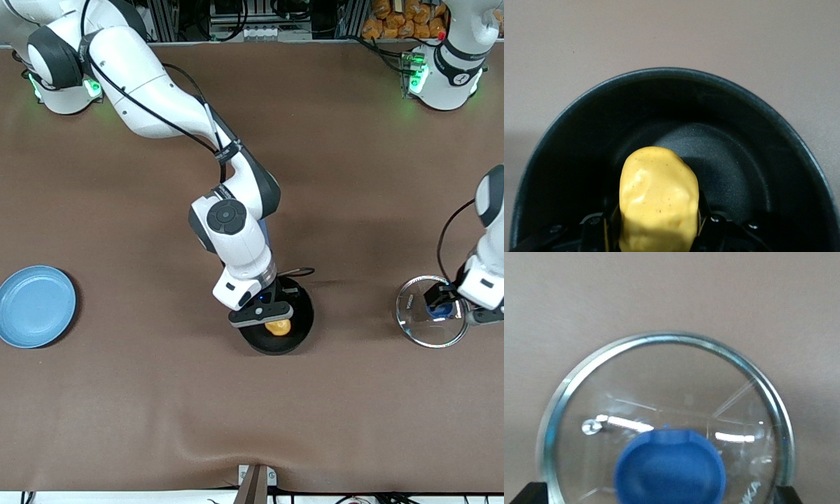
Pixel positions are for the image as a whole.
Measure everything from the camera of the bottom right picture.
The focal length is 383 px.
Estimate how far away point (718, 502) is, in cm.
21.8
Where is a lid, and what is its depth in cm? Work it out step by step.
Pixel: (673, 399)
Endpoints: (538, 457), (794, 457)
Span in the image = 794 − 538 = 256 px
Physical span ≈ 17.9 cm
Depth = focal length × physical span / span in the image = 383 × 17.9 / 256 = 26.8 cm
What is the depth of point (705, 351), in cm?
26.8
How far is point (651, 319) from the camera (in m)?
0.266
